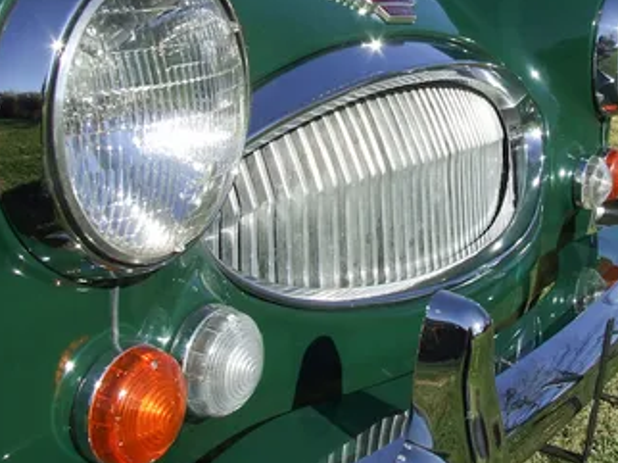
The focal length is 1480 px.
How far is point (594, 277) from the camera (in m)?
1.279
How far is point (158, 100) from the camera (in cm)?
88.7
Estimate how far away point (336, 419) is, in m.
1.022
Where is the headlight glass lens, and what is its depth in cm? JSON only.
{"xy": [150, 112], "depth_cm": 88.4}
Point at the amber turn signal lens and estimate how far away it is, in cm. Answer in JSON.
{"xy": [137, 408], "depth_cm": 89.6}
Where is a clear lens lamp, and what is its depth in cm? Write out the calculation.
Pixel: (219, 360)
Opposite edges: (217, 415), (221, 306)
Apparent span = √((221 - 217)² + (415 - 306)²) = 109 px
Actual span ≈ 7.1 cm
Depth = focal length · actual span / apparent span = 1480 · 7.1 / 109 = 96.4 cm
